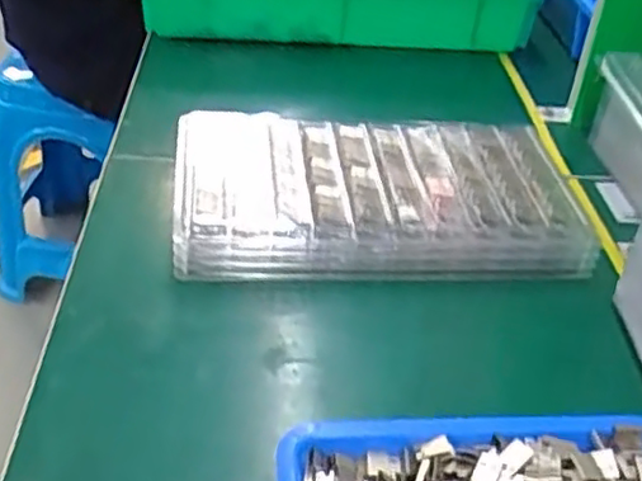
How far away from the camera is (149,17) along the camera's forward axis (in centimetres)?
89.1

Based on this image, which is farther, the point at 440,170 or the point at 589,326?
the point at 440,170

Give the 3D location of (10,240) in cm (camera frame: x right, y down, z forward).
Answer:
(-61.9, 0.1, 160.9)

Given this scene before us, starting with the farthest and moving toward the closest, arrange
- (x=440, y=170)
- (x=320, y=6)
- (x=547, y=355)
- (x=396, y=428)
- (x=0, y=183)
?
(x=0, y=183) → (x=320, y=6) → (x=440, y=170) → (x=547, y=355) → (x=396, y=428)

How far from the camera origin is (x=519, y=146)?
0.658 meters

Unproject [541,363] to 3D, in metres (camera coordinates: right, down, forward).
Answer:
(0.147, 0.082, 0.527)

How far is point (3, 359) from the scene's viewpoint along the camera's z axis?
156.1 cm

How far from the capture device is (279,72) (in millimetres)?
929

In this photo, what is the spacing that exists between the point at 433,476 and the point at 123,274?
262mm

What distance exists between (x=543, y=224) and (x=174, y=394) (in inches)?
11.31

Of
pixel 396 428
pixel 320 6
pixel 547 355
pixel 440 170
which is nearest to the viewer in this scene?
pixel 396 428

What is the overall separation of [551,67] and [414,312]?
1.588ft

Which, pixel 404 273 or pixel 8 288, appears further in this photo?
pixel 8 288

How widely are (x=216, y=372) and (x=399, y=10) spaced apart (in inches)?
22.14

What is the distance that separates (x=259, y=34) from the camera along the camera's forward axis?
90.1cm

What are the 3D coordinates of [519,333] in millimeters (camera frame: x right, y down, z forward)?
(135, 63, 540)

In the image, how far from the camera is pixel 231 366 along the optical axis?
0.485 meters

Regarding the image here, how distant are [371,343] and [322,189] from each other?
126mm

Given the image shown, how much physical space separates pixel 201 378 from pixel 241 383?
2.5cm

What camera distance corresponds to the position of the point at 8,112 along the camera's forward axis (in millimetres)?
1500

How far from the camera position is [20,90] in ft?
4.811

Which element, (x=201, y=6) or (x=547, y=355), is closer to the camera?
(x=547, y=355)

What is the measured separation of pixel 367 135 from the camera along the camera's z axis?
0.652 meters
